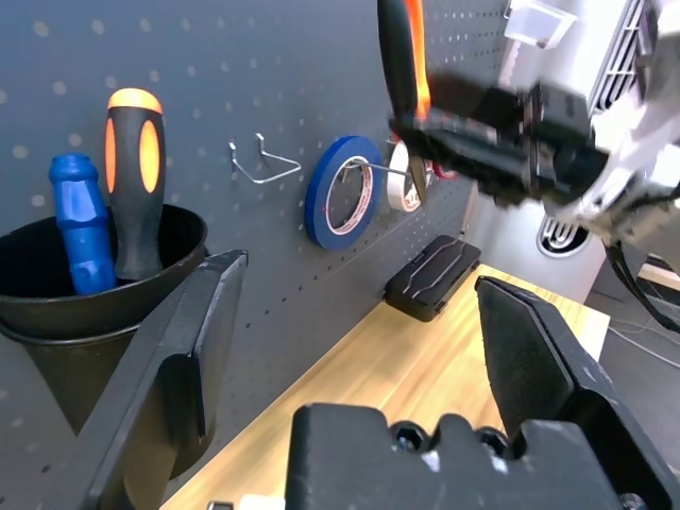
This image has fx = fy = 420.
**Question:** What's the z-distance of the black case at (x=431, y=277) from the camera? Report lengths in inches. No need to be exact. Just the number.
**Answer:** 25

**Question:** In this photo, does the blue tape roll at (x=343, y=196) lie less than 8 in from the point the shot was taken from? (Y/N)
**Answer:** N

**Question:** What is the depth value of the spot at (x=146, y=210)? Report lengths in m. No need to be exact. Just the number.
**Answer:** 0.19

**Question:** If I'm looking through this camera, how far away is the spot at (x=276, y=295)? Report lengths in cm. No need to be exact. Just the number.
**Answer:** 40

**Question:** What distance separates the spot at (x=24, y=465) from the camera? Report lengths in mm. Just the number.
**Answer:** 247

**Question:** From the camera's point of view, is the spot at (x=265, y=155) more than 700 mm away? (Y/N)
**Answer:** N

